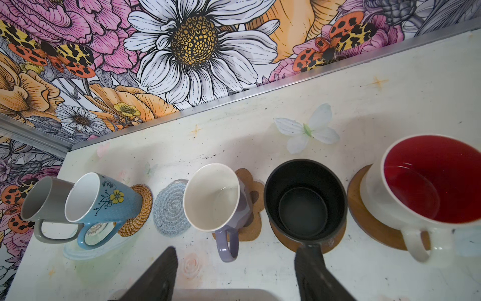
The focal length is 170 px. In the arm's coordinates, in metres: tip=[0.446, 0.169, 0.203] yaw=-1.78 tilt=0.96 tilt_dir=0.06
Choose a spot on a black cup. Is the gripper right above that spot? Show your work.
Black cup: pixel (304, 193)
Going straight down, the gripper lands at: (278, 249)
Offset right in the picture ≈ 0.050 m
Offset up in the picture ≈ 0.071 m
Picture right, in the arm's axes = (cos(yaw), sin(yaw)) = (cos(-1.78), sin(-1.78)) = (-0.208, -0.978)
Picture up, in the arm's axes = (-sin(yaw), cos(yaw)) = (0.978, -0.208)
Move = offset right · picture right + offset up · picture up = 0.050 · (-0.208, -0.978) + 0.071 · (0.978, -0.208) = (0.059, -0.064) m
New position = tip + move = (0.446, 0.169) + (0.059, -0.064) = (0.505, 0.105) m
Length of the move = √(0.059² + (-0.064)²) = 0.087 m
Lined up (within 0.02 m)? 0.087 ≥ 0.02, so no
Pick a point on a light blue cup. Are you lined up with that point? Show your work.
Light blue cup: pixel (102, 200)
Going straight down, the gripper lands at: (278, 249)
Offset right in the picture ≈ -0.276 m
Offset up in the picture ≈ 0.074 m
Picture right, in the arm's axes = (cos(yaw), sin(yaw)) = (cos(-1.78), sin(-1.78)) = (-0.208, -0.978)
Picture up, in the arm's axes = (-sin(yaw), cos(yaw)) = (0.978, -0.208)
Move = offset right · picture right + offset up · picture up = -0.276 · (-0.208, -0.978) + 0.074 · (0.978, -0.208) = (0.130, 0.255) m
New position = tip + move = (0.446, 0.169) + (0.130, 0.255) = (0.576, 0.424) m
Length of the move = √(0.130² + 0.255²) = 0.286 m
Lined up (within 0.02 m)? 0.286 ≥ 0.02, so no
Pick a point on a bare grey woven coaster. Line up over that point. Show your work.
Bare grey woven coaster: pixel (171, 222)
Going straight down, the gripper lands at: (278, 249)
Offset right in the picture ≈ -0.206 m
Offset up in the picture ≈ 0.046 m
Picture right, in the arm's axes = (cos(yaw), sin(yaw)) = (cos(-1.78), sin(-1.78)) = (-0.208, -0.978)
Picture up, in the arm's axes = (-sin(yaw), cos(yaw)) = (0.978, -0.208)
Move = offset right · picture right + offset up · picture up = -0.206 · (-0.208, -0.978) + 0.046 · (0.978, -0.208) = (0.088, 0.192) m
New position = tip + move = (0.446, 0.169) + (0.088, 0.192) = (0.534, 0.361) m
Length of the move = √(0.088² + 0.192²) = 0.211 m
Lined up before moving (within 0.02 m)? 0.211 ≥ 0.02, so no
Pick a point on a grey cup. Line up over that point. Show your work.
Grey cup: pixel (49, 206)
Going straight down, the gripper lands at: (278, 249)
Offset right in the picture ≈ -0.401 m
Offset up in the picture ≈ 0.071 m
Picture right, in the arm's axes = (cos(yaw), sin(yaw)) = (cos(-1.78), sin(-1.78)) = (-0.208, -0.978)
Picture up, in the arm's axes = (-sin(yaw), cos(yaw)) = (0.978, -0.208)
Move = offset right · picture right + offset up · picture up = -0.401 · (-0.208, -0.978) + 0.071 · (0.978, -0.208) = (0.153, 0.377) m
New position = tip + move = (0.446, 0.169) + (0.153, 0.377) = (0.599, 0.546) m
Length of the move = √(0.153² + 0.377²) = 0.407 m
Lined up before moving (within 0.02 m)? 0.407 ≥ 0.02, so no
